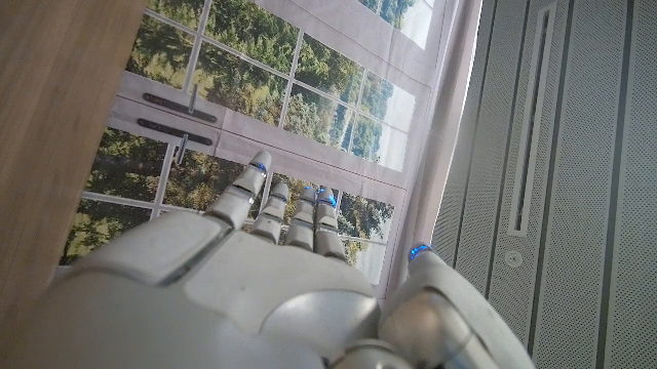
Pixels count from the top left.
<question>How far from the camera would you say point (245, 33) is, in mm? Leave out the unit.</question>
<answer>514</answer>
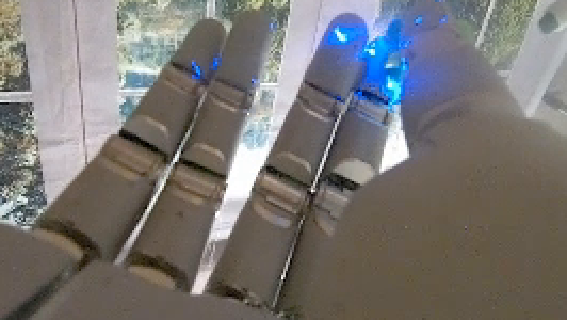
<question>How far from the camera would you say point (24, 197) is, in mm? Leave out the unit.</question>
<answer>669</answer>
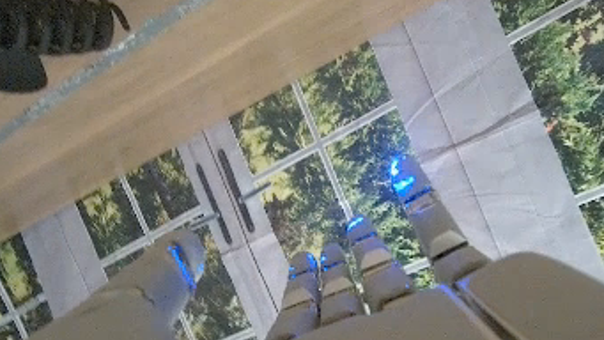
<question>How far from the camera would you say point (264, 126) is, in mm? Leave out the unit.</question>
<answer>604</answer>
